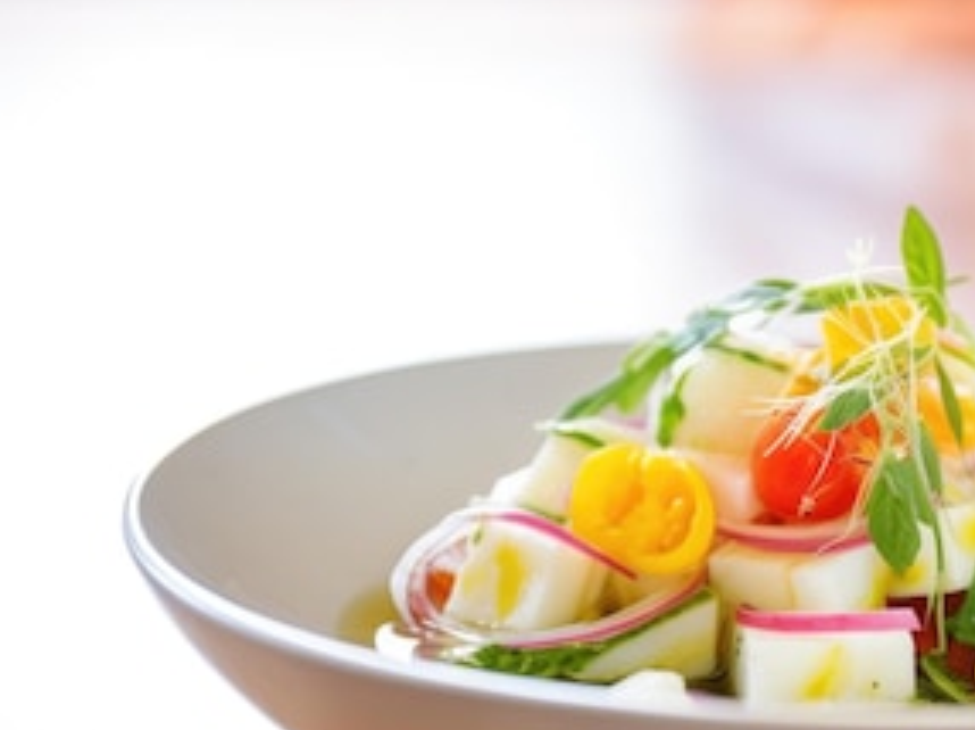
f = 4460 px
am i right that pixel (69, 329) is further from camera than pixel (888, 509)
Yes or no? yes
Let me know the depth of the white cheese cube at (823, 666). No need to be exact. Say it as you would aloud. seven hundred three millimetres
please estimate depth for pixel (328, 670)
No need to be exact. Say it as you would aloud. six hundred sixty-four millimetres
Tell me how far into the scene pixel (451, 694) sits, measured from the camera. No need to be exact. Say it as you would aloud. six hundred fifty-one millimetres
